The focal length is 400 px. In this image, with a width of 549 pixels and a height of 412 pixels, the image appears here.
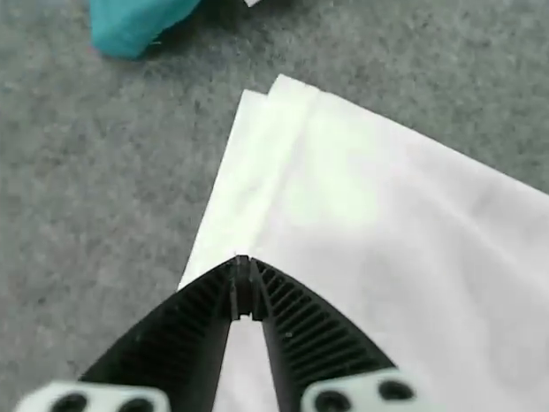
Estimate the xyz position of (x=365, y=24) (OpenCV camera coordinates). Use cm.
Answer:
(3.6, -7.3, 16.2)

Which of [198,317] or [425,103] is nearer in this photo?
[198,317]

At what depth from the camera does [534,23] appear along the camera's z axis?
16.6 cm

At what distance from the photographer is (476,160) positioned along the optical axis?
169 millimetres

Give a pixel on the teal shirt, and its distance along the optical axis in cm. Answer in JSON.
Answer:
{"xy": [135, 19], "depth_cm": 13.3}

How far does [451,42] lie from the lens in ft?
0.541

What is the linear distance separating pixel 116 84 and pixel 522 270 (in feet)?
0.608

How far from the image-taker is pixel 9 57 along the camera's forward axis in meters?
0.156

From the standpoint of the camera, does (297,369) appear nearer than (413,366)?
Yes

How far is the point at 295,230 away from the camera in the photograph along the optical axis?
0.168 m

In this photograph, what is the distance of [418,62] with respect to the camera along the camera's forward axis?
16.5cm

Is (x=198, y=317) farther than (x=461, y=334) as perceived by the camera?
No

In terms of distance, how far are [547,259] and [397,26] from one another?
11.7 centimetres

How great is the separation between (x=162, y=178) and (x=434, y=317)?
12.8 cm

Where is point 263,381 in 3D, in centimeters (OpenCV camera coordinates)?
(-0.5, 7.4, 17.2)

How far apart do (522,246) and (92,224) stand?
7.07 inches

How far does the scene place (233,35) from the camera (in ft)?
0.525

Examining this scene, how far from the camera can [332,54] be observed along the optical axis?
16.2cm
